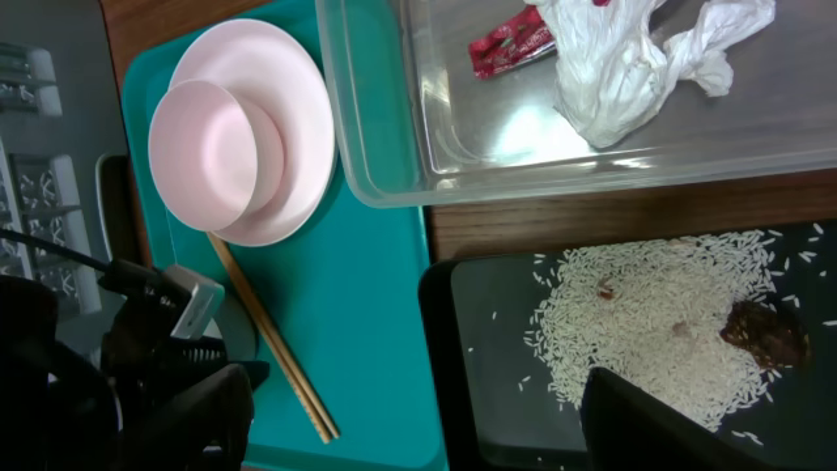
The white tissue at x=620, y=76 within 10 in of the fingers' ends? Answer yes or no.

Yes

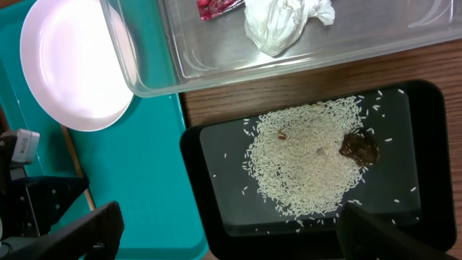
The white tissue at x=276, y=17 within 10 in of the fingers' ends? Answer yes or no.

Yes

